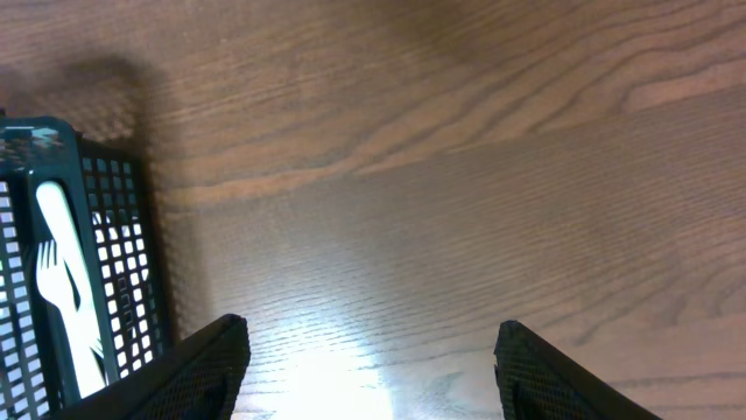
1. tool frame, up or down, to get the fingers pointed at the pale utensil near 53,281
down
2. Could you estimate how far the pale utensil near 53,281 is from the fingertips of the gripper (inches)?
13.5 inches
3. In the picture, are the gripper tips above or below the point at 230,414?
above
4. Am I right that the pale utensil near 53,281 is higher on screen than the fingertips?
yes
